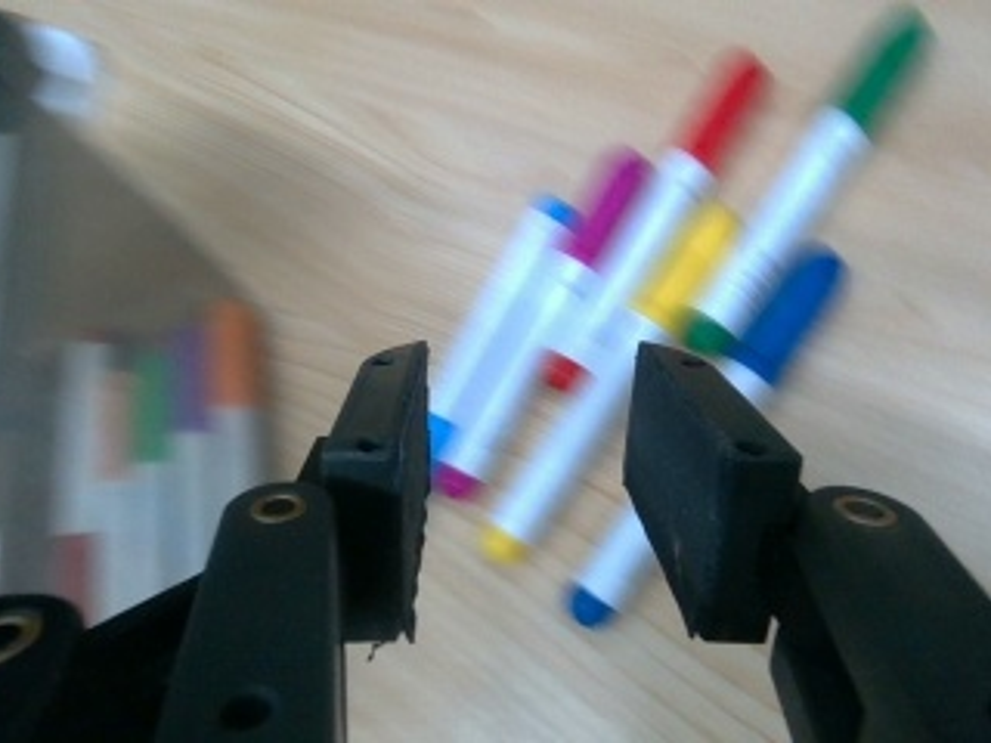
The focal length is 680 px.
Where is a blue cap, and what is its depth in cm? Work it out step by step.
Location: (781, 326)
Edges: (751, 371), (830, 252)
Size in the image = sqrt((830 - 751)^2 + (371 - 252)^2) = 143 px
True size: about 4.4 cm
Distance from the camera = focal length * true size / size in the image = 680 * 4.4 / 143 = 20.9 cm
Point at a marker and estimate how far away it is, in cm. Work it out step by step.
Location: (834, 143)
Edges: (786, 168), (830, 197)
Size in the image = sqrt((830 - 786)^2 + (197 - 168)^2) = 53 px
True size: about 1.7 cm
Distance from the camera = focal length * true size / size in the image = 680 * 1.7 / 53 = 21.8 cm
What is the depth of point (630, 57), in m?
0.265
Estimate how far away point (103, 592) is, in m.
0.241
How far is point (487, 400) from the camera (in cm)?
22.2
